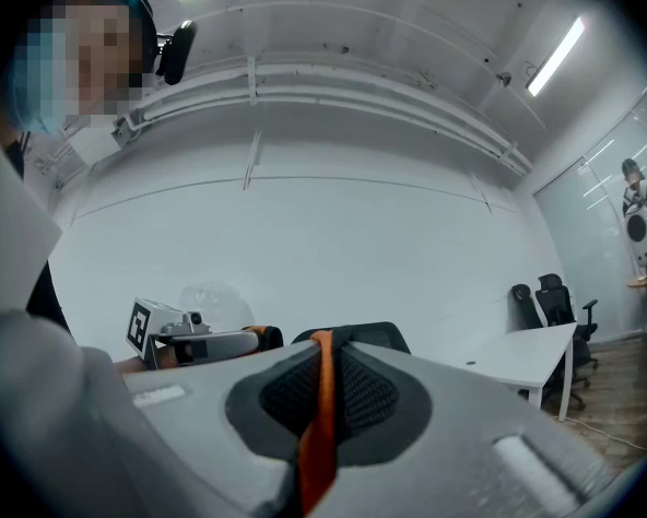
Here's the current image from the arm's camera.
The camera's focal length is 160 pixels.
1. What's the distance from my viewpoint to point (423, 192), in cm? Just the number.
128.0
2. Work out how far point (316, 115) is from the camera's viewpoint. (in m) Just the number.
1.508
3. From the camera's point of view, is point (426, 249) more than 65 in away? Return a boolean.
False
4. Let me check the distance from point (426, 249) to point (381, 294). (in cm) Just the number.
51.2
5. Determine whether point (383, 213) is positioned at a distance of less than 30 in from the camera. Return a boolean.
False
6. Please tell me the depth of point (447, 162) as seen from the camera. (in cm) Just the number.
156.6
